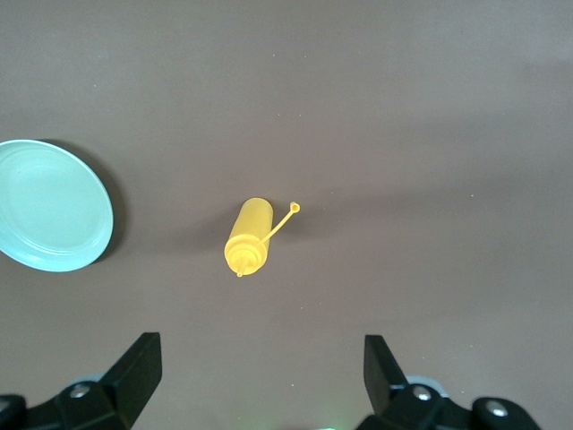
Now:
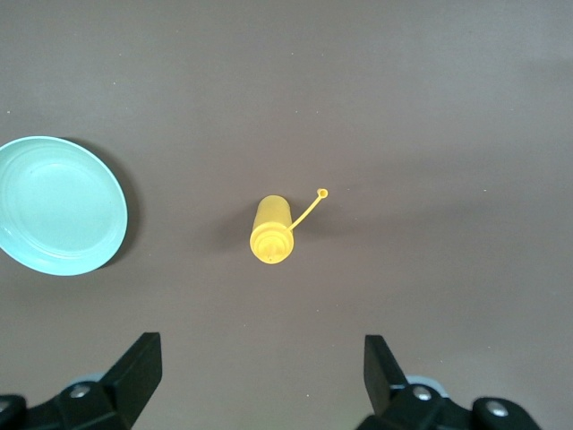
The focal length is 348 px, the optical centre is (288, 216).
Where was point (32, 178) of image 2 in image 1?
[20, 179]
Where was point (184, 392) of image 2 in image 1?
[175, 379]
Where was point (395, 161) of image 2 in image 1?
[379, 165]
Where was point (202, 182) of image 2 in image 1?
[186, 184]
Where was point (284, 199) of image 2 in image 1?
[267, 202]
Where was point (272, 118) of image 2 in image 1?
[254, 121]
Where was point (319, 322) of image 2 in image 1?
[303, 318]
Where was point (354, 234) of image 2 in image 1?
[338, 236]
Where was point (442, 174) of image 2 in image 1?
[428, 178]
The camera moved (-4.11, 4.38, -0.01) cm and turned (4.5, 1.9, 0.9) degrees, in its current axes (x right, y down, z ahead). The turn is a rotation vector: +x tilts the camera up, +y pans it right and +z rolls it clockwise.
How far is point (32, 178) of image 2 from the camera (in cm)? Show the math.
Match in image 1: (20, 179)
Lens distortion: small
Without the rotation = (20, 179) rotated by (-4.5, -1.9, -0.9) degrees = (2, 210)
Parallax in y = 210 - 178 = 32 px
Pixels from centre = 210 - 216 = -6 px
Depth = (focal length * move down - pixels from centre * move ahead) / parallax = (348 * 4.38 - (-6) * (-0.01)) / 32 = (1524.24 - 0.06) / 32 = 1524.18 / 32 = 47.6 cm
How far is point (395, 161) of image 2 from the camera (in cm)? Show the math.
Match in image 1: (379, 165)
Lens distortion: small
Without the rotation = (379, 165) rotated by (-4.5, -1.9, -0.9) degrees = (365, 192)
Parallax in y = 192 - 161 = 31 px
Pixels from centre = 192 - 216 = -24 px
Depth = (focal length * move down - pixels from centre * move ahead) / parallax = (348 * 4.38 - (-24) * (-0.01)) / 31 = (1524.24 - 0.24) / 31 = 1524 / 31 = 49.2 cm
